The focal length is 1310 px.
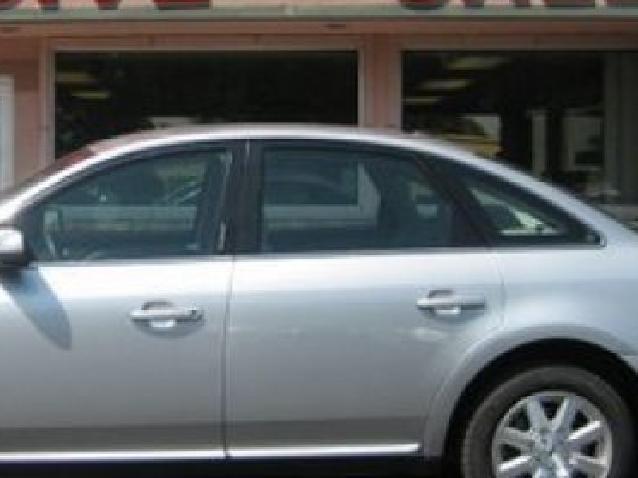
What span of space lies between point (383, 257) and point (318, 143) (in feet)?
1.89

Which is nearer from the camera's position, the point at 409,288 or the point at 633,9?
the point at 409,288

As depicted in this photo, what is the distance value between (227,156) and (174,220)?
13.8 inches

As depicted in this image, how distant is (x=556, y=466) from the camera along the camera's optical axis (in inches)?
209

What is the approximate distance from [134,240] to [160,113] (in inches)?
235

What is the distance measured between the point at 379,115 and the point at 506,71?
3.82 ft

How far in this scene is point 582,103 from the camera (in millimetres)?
11451

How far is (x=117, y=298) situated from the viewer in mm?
5068

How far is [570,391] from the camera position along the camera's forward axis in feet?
17.4

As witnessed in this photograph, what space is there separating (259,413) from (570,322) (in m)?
1.28

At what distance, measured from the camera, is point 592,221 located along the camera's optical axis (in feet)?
18.1

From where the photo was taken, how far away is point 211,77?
36.2 feet

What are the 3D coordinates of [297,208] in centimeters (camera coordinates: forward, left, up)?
(534, 9, 13)

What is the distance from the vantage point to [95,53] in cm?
1101

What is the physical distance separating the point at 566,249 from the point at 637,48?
6437mm

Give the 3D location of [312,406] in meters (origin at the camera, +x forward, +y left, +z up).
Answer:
(5.16, 0.03, -0.66)

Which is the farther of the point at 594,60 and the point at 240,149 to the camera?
the point at 594,60

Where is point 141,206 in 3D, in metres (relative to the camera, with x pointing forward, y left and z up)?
(5.33, 0.73, 0.13)

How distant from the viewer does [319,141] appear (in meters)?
5.46

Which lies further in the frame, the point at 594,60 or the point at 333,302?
the point at 594,60

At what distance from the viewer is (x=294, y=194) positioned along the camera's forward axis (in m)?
5.36
